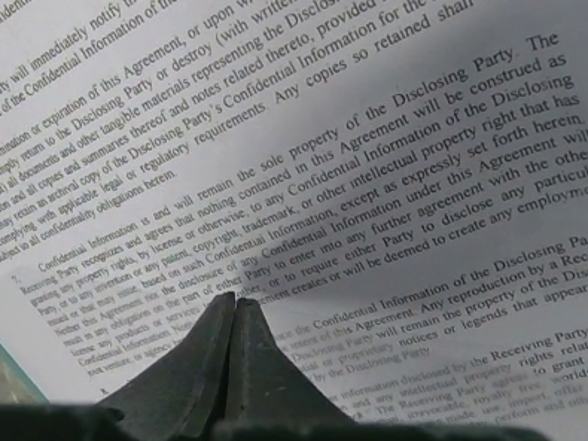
Which has more distance from the camera: the spot at pixel x=332, y=55 or the spot at pixel x=57, y=328? Reply in plain English.
=> I think the spot at pixel x=57, y=328.
distance camera the spot at pixel x=506, y=160
Reply in plain English.
=> Somewhere near 13.0 cm.
I'd like to know which is nearer the camera: the spot at pixel x=356, y=108 or the spot at pixel x=168, y=413. Reply in plain English.
=> Should be the spot at pixel x=168, y=413.
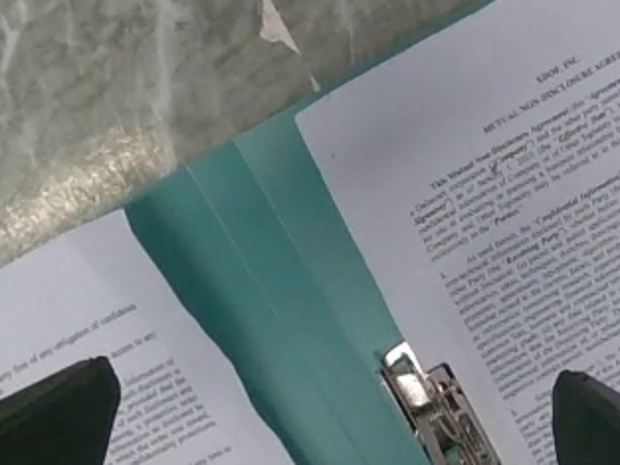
distance camera the spot at pixel x=418, y=414
Reply in plain English.
=> Somewhere near 31.5 cm.
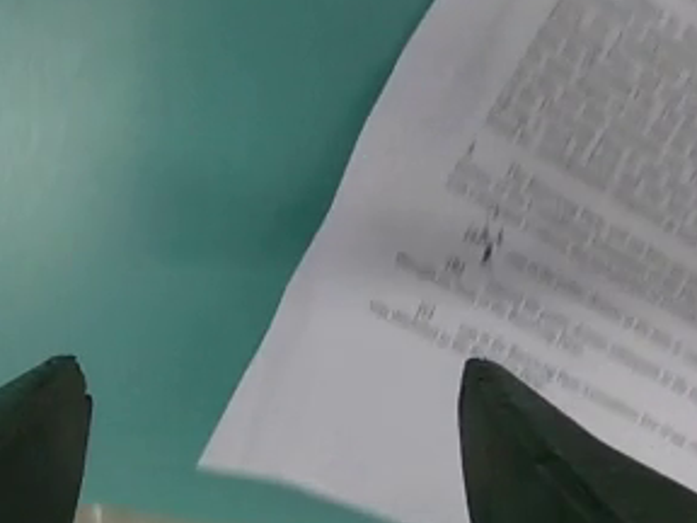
distance camera the spot at pixel x=199, y=429
Reply in plain English.
=> Somewhere near 24.5 cm.
